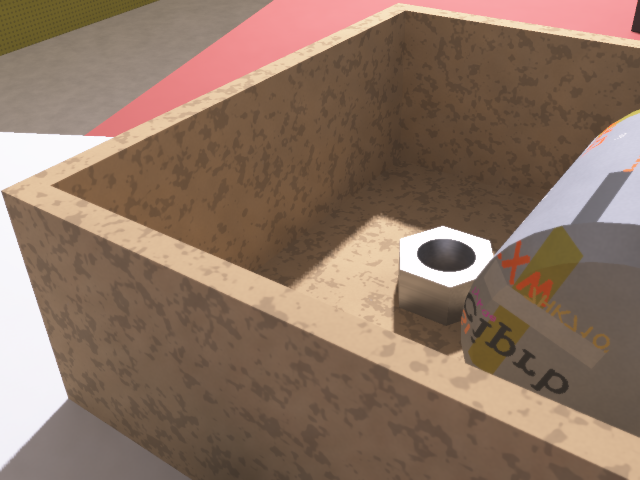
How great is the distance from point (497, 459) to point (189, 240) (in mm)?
141

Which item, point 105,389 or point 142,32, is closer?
point 105,389

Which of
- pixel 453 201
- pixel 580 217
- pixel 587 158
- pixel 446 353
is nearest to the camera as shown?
pixel 580 217

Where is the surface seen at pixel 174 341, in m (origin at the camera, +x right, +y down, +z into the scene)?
(-0.034, 0.023, 0.161)

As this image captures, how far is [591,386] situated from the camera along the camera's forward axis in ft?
0.511

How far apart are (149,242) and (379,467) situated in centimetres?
6.9

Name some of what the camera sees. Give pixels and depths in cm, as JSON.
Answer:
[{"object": "nut", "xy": [438, 287], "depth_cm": 23.1}]

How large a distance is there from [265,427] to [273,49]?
389 millimetres

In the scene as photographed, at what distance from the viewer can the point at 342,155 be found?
294 mm

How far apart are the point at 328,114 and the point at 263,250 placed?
60mm

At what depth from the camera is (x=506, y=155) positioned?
1.000ft

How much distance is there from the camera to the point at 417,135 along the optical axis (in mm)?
328

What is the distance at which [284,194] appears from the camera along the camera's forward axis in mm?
267

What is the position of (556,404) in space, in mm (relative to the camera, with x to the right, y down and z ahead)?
(38, 27, 113)

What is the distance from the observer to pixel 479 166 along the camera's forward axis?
0.316 m

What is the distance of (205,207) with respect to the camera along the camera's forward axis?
0.231 meters

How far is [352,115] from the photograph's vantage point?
29.1cm

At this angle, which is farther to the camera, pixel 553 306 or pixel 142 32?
pixel 142 32
